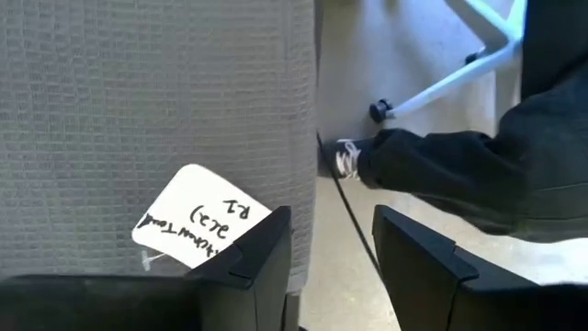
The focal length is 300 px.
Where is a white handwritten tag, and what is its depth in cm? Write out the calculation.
Pixel: (203, 212)
Opposite edges: (173, 257), (230, 183)
Size in pixels = √((230 - 173)² + (257 - 183)²) = 93 px
Real size ≈ 3.9 cm
Depth = focal length · real size / size in pixels = 300 · 3.9 / 93 = 12.6 cm
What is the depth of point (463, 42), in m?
1.002
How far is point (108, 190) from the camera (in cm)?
11.8
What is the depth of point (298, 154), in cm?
13.4
